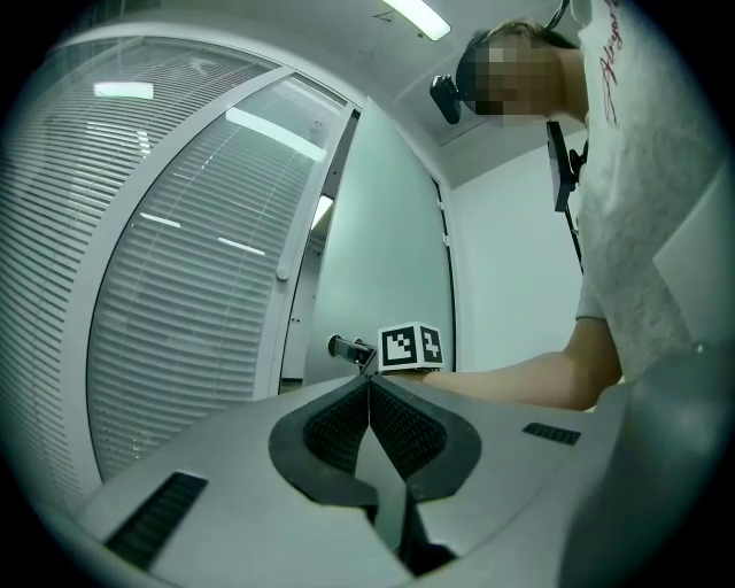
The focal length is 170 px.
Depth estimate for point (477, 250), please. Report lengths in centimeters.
114.1 centimeters or so.

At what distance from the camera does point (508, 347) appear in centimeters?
About 83.6 centimeters from the camera.

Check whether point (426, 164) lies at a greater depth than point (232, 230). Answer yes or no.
yes

